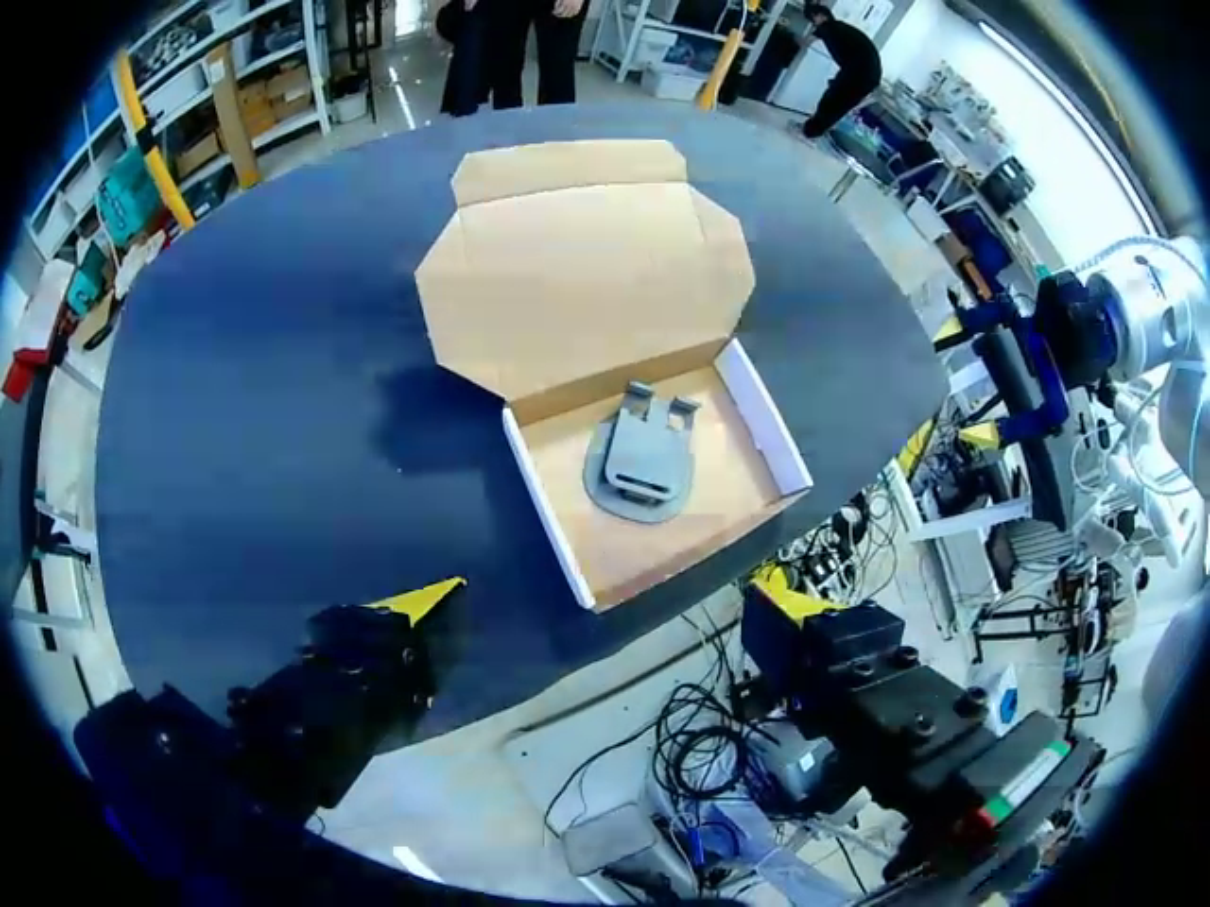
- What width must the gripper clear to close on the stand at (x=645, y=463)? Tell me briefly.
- Around 7.7 centimeters, I'd say.
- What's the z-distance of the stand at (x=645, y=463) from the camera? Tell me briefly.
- Somewhere near 28.1 centimeters.
